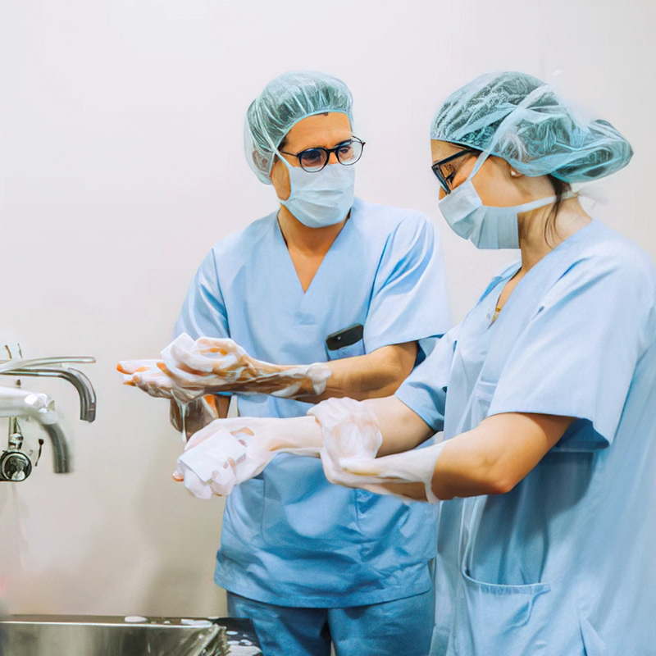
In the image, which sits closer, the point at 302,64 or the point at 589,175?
the point at 589,175

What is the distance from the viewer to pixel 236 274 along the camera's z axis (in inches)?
64.6

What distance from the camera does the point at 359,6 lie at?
176 centimetres

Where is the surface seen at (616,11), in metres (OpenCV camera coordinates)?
(0.67, -0.74, 1.75)

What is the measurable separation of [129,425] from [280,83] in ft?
2.99

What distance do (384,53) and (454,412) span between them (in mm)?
955

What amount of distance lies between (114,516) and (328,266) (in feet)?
2.84

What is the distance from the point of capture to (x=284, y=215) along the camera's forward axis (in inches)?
65.1

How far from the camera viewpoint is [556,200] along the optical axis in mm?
1109

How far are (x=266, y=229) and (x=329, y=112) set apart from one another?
291 mm

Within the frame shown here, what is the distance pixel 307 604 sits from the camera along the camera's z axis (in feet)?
4.98

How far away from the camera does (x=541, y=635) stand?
1.01 meters

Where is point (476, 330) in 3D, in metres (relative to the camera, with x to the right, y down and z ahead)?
(0.24, 0.00, 1.22)

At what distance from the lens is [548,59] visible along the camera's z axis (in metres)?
1.74

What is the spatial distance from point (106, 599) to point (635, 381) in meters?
1.47

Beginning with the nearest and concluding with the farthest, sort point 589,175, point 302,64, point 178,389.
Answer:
point 589,175 → point 178,389 → point 302,64

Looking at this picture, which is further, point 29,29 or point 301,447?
point 29,29

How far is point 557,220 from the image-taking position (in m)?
1.11

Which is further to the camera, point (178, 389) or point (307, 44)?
point (307, 44)

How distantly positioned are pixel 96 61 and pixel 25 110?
213 millimetres

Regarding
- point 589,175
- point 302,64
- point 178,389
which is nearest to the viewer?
point 589,175

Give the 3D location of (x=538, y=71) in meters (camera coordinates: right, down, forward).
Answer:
(0.48, -0.59, 1.73)

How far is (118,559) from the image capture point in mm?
1909
